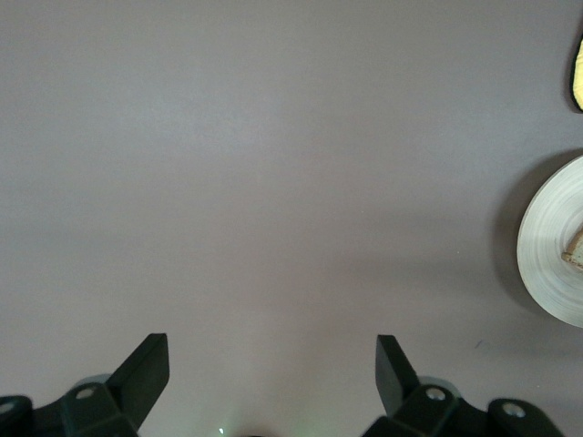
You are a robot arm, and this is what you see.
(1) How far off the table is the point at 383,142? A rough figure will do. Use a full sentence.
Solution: Measured up from the table, the point at 383,142 is at 0 mm.
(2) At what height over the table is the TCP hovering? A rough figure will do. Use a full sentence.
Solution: The tool tip's height over the table is 455 mm.
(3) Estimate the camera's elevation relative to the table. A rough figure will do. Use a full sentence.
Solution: The camera is 606 mm above the table.
